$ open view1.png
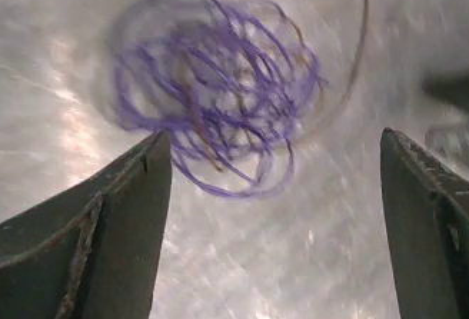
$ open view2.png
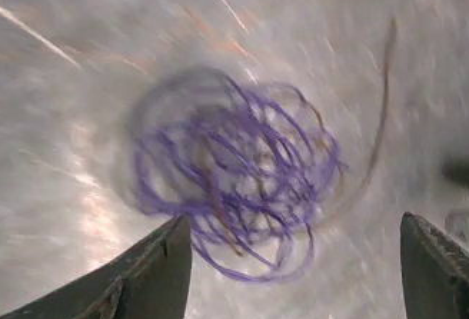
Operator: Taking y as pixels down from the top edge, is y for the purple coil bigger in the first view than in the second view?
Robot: No
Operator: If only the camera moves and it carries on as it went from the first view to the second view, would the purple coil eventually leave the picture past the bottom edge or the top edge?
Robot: The bottom edge
